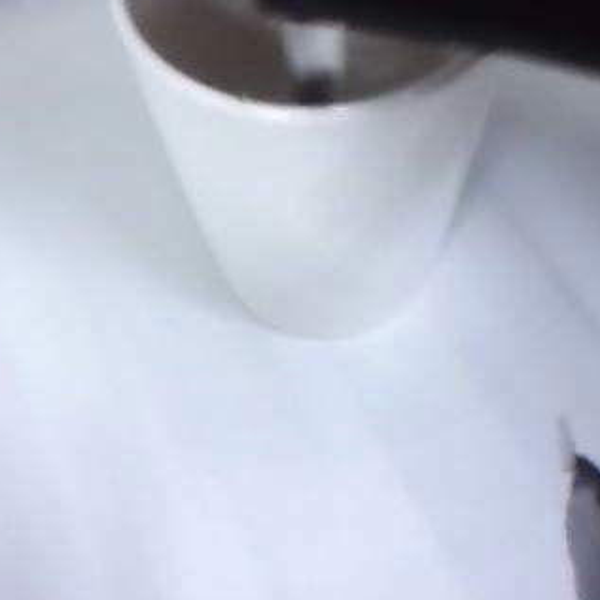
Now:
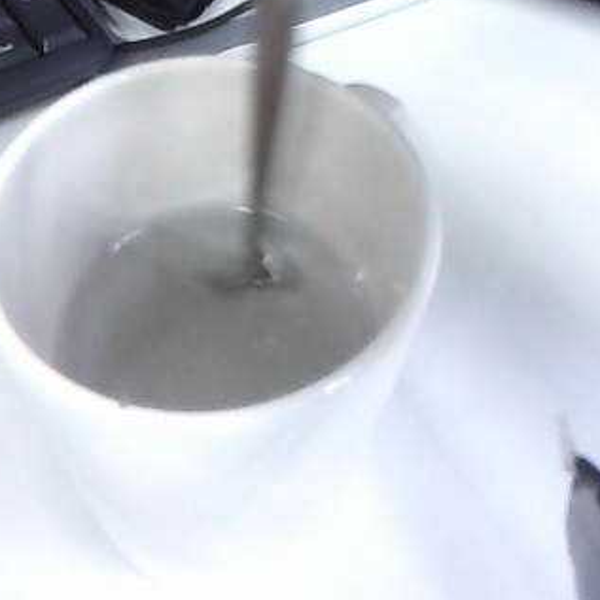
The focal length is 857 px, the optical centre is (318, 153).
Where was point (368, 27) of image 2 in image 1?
out of view
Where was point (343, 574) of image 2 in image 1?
[436, 324]
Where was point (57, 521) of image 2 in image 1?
[184, 275]
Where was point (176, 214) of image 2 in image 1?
out of view
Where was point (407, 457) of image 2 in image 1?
[497, 231]
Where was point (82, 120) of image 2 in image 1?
out of view
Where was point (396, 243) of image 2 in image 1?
out of view
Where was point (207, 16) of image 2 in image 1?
out of view
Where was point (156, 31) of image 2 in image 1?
out of view
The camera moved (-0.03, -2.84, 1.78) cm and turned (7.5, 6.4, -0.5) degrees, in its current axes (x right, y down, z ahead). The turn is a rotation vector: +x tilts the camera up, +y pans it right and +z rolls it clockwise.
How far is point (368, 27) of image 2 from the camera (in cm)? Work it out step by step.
Same point in image 1: out of view, so can't triangulate
Depth ~ 37.6 cm
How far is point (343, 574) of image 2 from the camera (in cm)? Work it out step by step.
Same point in image 1: (436, 324)
Lens distortion: small
Without the rotation = (436, 324) rotated by (-7.5, -6.4, 0.5) degrees = (340, 443)
Shift in y = 443 - 574 = -131 px
Pixels from centre = 443 - 153 = 290 px
Depth = (focal length * move down - pixels from centre * move ahead) / shift = (857 * (-2.84) - 290 * 1.78) / (-131) = (-2433.88 - 516.2) / (-131) = -2950.08 / (-131) = 22.5 cm
